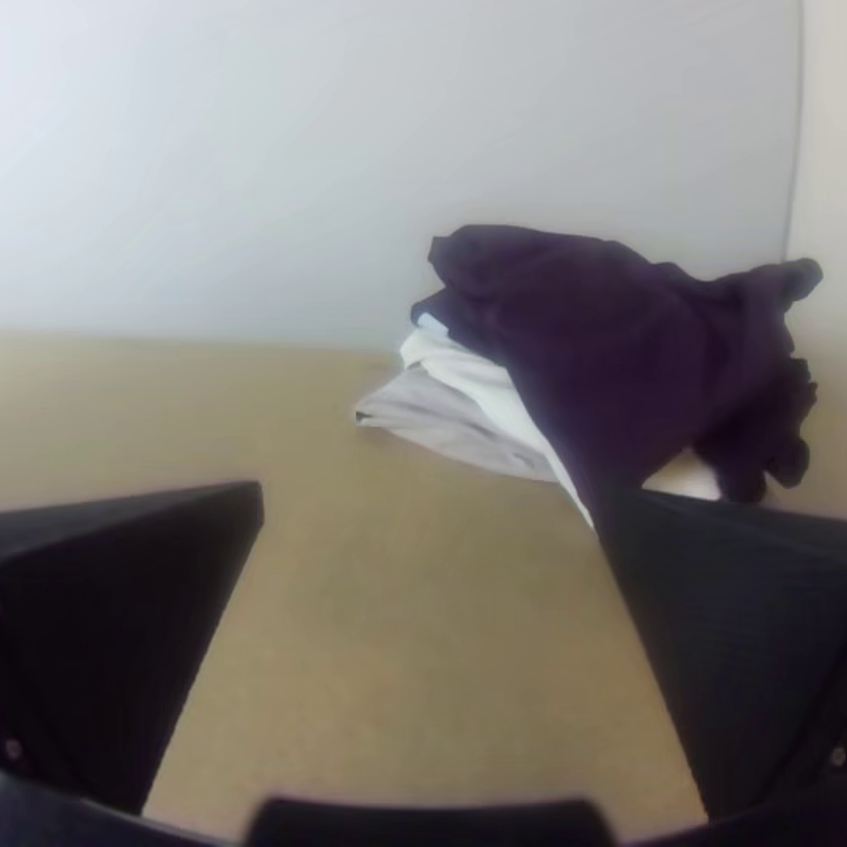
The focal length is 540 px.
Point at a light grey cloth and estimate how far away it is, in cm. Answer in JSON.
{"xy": [418, 407], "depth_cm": 39.6}
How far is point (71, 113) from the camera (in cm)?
64.1
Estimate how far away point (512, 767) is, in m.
0.163
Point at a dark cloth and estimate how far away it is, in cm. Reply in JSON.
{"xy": [643, 352], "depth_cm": 32.3}
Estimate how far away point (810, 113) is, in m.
0.614
